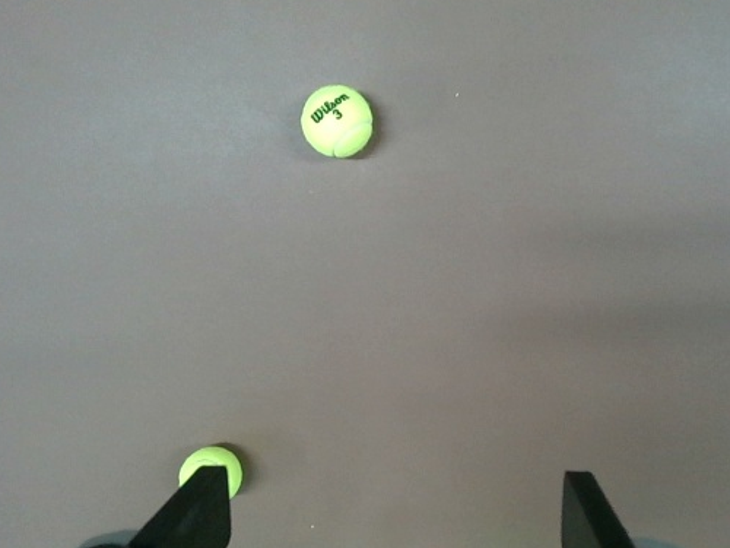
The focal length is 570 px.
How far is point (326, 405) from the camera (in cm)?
65.6
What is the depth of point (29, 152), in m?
0.600
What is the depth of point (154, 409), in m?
0.661
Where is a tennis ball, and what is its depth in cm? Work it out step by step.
Position in the image: (335, 114)
Endpoints: (337, 85), (337, 157)
Apparent size = 157 - 85 = 72 px
Actual size ~ 6.7 cm
Distance = focal length * actual size / apparent size = 570 * 6.7 / 72 = 53.0 cm
